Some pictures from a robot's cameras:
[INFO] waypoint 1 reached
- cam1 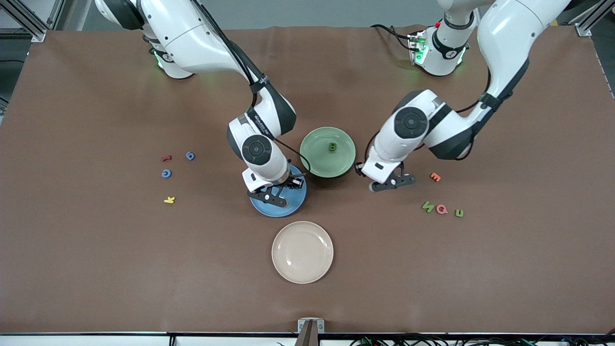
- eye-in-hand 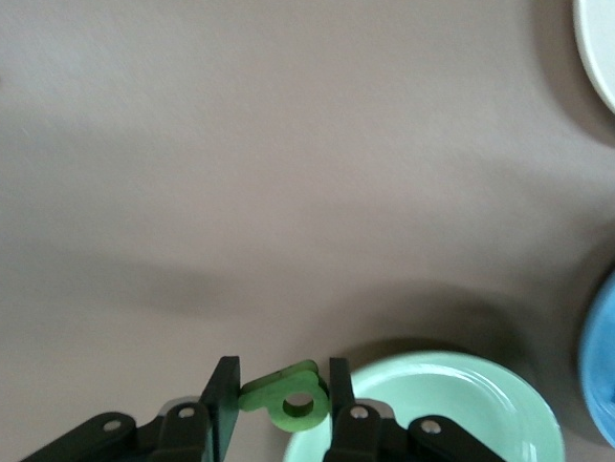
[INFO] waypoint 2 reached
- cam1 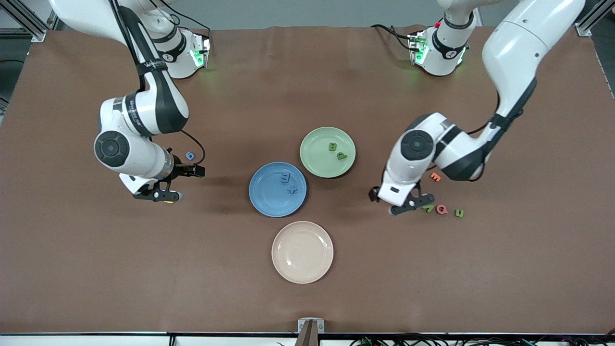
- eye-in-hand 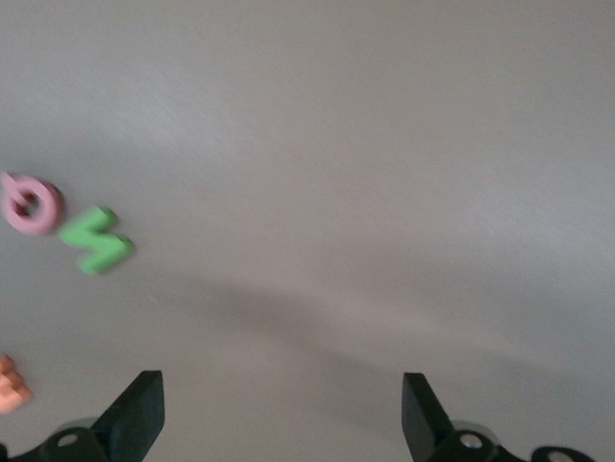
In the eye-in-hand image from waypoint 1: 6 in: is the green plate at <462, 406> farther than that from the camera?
yes
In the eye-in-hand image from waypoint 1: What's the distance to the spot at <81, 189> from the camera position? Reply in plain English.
Relative to the camera, the spot at <81, 189> sits at a depth of 10.1 in.
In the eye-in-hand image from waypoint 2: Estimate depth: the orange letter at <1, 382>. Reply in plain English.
The orange letter at <1, 382> has a depth from the camera of 9.9 in.
